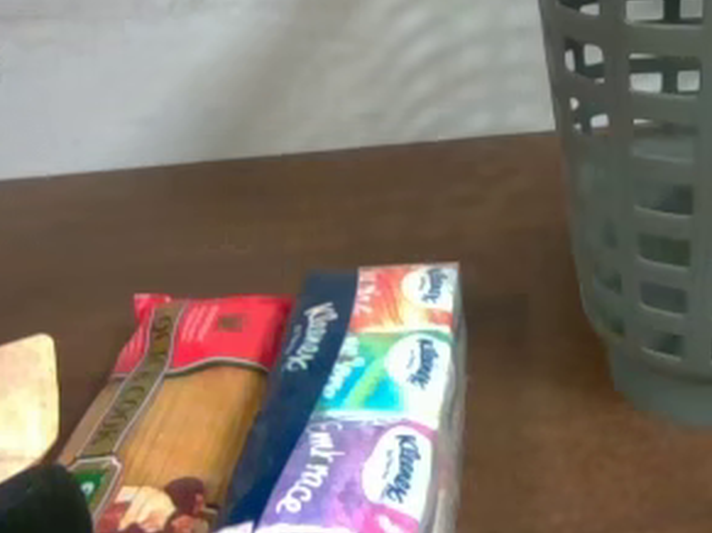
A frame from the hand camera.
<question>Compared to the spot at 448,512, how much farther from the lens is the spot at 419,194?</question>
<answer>About 268 millimetres</answer>
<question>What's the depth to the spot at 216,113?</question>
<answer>About 627 millimetres</answer>
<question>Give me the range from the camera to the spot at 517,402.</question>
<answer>About 357 millimetres</answer>
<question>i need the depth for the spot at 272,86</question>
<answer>About 611 millimetres</answer>
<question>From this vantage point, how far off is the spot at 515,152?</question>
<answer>About 583 millimetres</answer>
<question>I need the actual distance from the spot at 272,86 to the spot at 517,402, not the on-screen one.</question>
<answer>About 348 millimetres</answer>
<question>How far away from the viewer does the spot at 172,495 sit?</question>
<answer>About 307 millimetres</answer>
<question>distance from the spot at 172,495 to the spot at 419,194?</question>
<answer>About 294 millimetres</answer>
